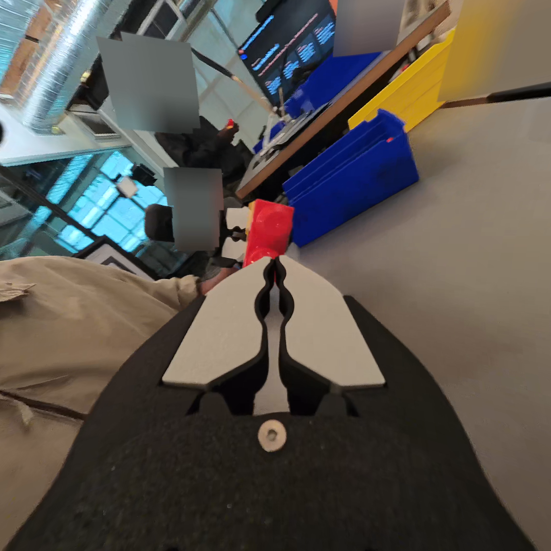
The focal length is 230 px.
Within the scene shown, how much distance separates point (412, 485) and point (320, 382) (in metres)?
0.027

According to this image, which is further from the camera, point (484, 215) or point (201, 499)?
point (484, 215)

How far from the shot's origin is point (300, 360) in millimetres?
70

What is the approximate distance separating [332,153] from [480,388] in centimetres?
56.2

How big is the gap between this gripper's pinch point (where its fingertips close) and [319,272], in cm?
29.3

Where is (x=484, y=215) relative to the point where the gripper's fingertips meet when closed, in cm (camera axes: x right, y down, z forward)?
(25.3, -6.4, 13.7)

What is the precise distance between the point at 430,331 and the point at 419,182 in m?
0.304

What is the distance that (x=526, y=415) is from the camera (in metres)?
0.154

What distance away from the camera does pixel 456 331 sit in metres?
0.216

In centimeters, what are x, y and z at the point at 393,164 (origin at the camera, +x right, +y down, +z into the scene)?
(20.1, -19.0, 39.5)

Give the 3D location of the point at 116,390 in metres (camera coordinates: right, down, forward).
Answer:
(-0.042, 0.030, 0.061)

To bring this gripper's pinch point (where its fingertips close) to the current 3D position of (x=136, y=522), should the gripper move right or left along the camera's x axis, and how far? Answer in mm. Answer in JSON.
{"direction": "left", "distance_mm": 23}

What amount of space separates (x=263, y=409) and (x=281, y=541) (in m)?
0.294

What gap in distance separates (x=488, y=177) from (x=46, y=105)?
430.6 cm

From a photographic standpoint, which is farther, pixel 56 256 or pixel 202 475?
pixel 56 256

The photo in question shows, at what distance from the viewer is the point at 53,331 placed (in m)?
0.315

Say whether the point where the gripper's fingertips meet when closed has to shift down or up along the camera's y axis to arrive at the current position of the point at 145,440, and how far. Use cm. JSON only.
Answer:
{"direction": "down", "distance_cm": 4.4}

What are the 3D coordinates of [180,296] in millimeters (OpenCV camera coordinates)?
(-206, 46, 503)

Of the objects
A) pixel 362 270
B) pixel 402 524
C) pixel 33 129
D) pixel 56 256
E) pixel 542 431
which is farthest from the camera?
pixel 33 129

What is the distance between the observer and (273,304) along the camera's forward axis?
45.4 centimetres

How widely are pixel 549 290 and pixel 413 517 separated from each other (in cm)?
25.5

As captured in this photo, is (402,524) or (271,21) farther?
(271,21)

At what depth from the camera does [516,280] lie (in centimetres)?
21.1

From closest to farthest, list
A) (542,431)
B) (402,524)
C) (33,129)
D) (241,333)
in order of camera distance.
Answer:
(402,524) < (241,333) < (542,431) < (33,129)

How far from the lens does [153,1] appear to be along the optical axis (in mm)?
2884

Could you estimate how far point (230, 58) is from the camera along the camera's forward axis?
3.732 m

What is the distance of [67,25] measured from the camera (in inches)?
90.52
